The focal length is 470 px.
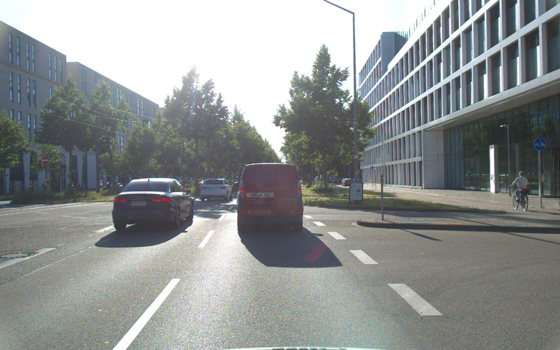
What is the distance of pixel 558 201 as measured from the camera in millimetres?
24761

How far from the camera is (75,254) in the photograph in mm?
9192

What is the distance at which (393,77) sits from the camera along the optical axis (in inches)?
2789

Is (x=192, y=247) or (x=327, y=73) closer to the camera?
(x=192, y=247)

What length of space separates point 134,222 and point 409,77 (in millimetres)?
53721

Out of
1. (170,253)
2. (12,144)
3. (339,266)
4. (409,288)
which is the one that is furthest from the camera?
(12,144)

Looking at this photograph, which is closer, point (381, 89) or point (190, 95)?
point (190, 95)

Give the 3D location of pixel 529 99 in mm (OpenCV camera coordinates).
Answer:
(17003, -4826, 32709)

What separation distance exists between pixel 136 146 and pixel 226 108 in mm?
23193

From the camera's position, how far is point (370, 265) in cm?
793

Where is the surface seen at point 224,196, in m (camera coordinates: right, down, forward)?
(-3.75, 1.46, 29.16)

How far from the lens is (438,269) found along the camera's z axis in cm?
751

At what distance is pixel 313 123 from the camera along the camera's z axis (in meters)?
37.9

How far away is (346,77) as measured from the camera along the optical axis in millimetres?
38759

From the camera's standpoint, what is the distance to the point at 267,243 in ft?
34.1

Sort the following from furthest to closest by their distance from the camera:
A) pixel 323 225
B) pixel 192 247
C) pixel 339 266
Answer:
pixel 323 225, pixel 192 247, pixel 339 266

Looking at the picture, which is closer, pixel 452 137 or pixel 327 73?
pixel 327 73

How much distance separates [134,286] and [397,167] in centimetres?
6413

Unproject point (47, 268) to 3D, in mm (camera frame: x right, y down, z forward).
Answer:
(-3873, 1505, 7701)

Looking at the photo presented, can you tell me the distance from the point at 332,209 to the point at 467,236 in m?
10.3

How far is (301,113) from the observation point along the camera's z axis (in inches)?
1501

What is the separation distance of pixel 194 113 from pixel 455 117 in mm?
23981

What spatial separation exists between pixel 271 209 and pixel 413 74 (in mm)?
50298
